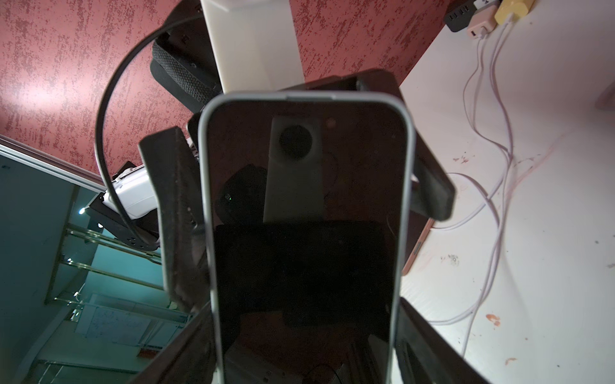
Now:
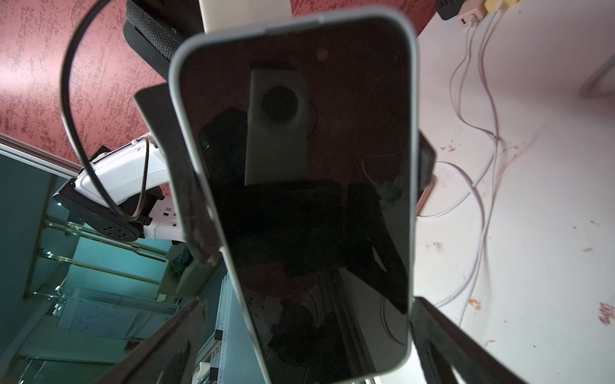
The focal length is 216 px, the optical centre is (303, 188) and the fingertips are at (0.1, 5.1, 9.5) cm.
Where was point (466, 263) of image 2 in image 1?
[482, 277]
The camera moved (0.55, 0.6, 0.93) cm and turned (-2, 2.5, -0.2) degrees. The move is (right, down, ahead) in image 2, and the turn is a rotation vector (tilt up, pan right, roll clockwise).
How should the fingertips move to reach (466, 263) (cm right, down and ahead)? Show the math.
Match in image 1: (482, 277)
Lens distortion: small
With the camera's turn undone = (482, 277) rotated by (2, -2.5, 0.2) degrees = (464, 266)
Parallax in y = 266 - 263 = 3 px, too small to triangulate
Depth ≈ 26.7 cm
Right of the camera ≈ 20.3 cm
Down from the camera ≈ 8.7 cm
From the fingertips = (right, down, depth) - fingertips = (20.3, 8.7, 26.7) - (0.1, 5.1, 9.5) = (20.2, 3.6, 17.2) cm
Would the fingertips close on that exact spot? no
